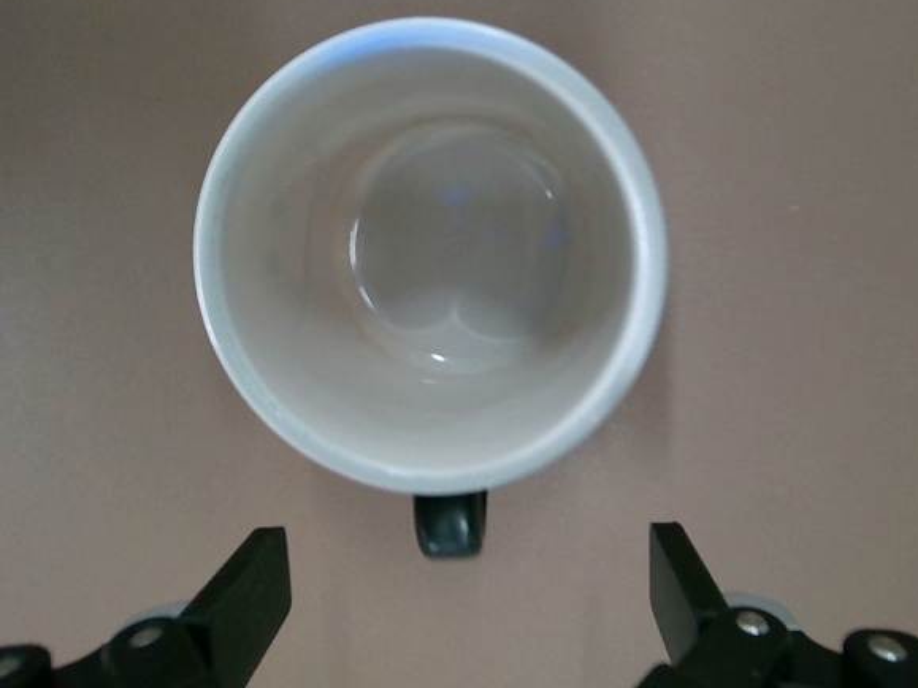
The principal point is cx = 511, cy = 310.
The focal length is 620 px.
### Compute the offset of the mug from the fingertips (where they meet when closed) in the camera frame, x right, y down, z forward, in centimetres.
(-1.6, -8.6, 4.4)

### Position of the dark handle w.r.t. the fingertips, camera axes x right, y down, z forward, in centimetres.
(-0.5, -0.7, -1.0)

